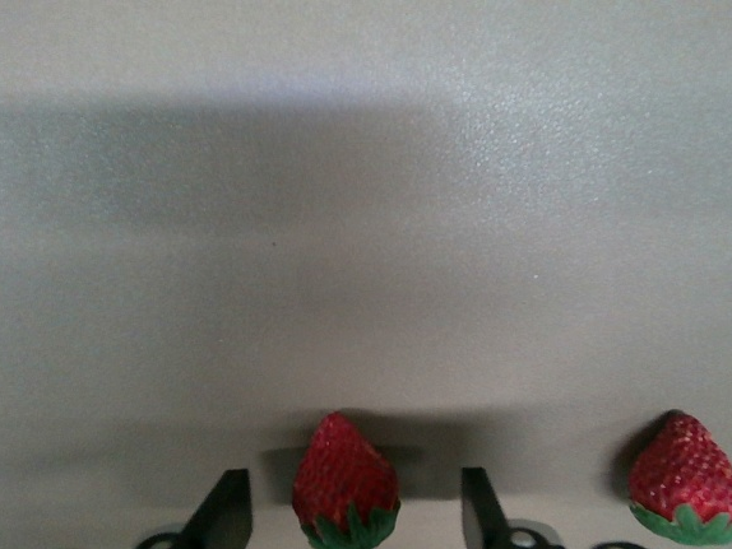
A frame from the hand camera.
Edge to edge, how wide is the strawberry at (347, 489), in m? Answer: 0.032 m
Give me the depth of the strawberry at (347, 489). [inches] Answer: 5.3 in
